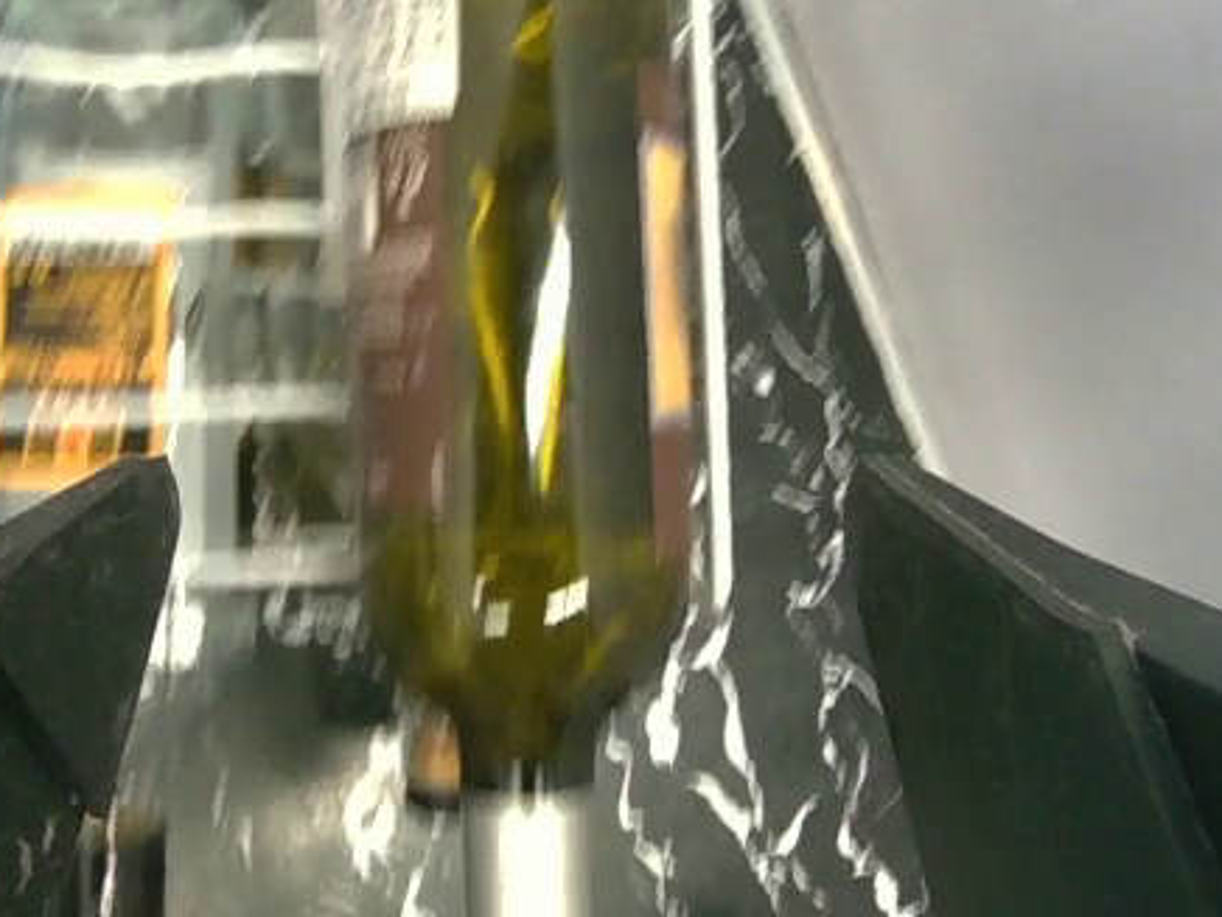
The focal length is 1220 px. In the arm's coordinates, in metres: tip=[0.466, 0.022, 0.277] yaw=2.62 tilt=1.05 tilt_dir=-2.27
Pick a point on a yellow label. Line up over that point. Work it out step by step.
Yellow label: at (79, 340)
Spot straight below the gripper: (347, 490)
Offset right in the image: about -0.056 m
Offset up in the image: about 0.038 m
Image right, in the arm's axes = (cos(yaw), sin(yaw)) = (cos(2.62), sin(2.62)) = (-0.867, 0.498)
Image up, in the arm's axes = (-sin(yaw), cos(yaw)) = (-0.498, -0.867)
Move = offset right * image right + offset up * image up = -0.056 * (-0.867, 0.498) + 0.038 * (-0.498, -0.867) = (0.030, -0.061) m
New position = tip + move = (0.466, 0.022) + (0.030, -0.061) = (0.496, -0.039) m
Distance to move = sqrt(0.030^2 + (-0.061)^2) = 0.068 m
Already lined up (within 0.02 m)? 0.068 >= 0.02, so no
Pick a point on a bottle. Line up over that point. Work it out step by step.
Bottle: at (491, 9)
Spot straight below the gripper: (347, 490)
Offset right in the image: about 0.022 m
Offset up in the image: about 0.096 m
Image right, in the arm's axes = (cos(yaw), sin(yaw)) = (cos(2.62), sin(2.62)) = (-0.867, 0.498)
Image up, in the arm's axes = (-sin(yaw), cos(yaw)) = (-0.498, -0.867)
Move = offset right * image right + offset up * image up = 0.022 * (-0.867, 0.498) + 0.096 * (-0.498, -0.867) = (-0.067, -0.072) m
New position = tip + move = (0.466, 0.022) + (-0.067, -0.072) = (0.399, -0.050) m
Distance to move = sqrt((-0.067)^2 + (-0.072)^2) = 0.098 m
Already lined up (within 0.02 m)? 0.098 >= 0.02, so no
